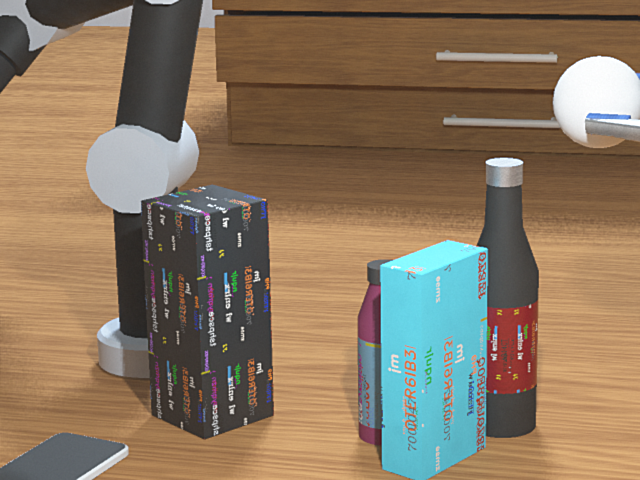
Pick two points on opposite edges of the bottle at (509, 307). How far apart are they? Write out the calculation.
Physical span ≈ 23.6 cm
Endpoints: (502, 158), (516, 436)
Span in the image = √((516 − 502)² + (436 − 158)²) = 278 px
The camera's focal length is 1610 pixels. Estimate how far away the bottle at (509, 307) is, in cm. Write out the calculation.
Depth = focal length × physical span ÷ span in the image = 1610 × 23.6 ÷ 278 = 136.7 cm
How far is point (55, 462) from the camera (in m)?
1.302
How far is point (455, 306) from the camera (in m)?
1.265
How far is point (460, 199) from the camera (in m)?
2.118
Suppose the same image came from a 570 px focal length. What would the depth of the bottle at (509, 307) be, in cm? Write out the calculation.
Depth = focal length × physical span ÷ span in the image = 570 × 23.6 ÷ 278 = 48.4 cm
